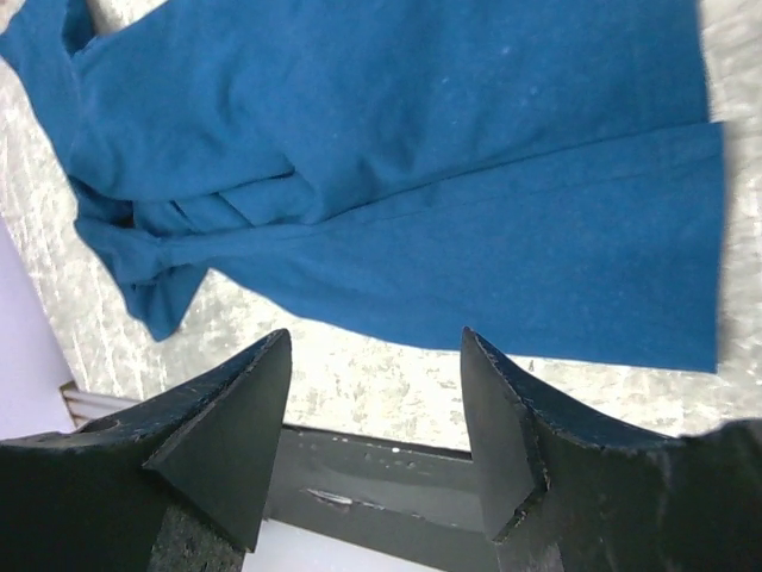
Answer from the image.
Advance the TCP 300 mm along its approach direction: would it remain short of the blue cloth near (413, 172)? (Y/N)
N

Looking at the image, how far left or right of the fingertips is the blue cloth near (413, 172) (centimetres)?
right 1.8 cm

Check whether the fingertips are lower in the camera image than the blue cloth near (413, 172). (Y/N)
Y

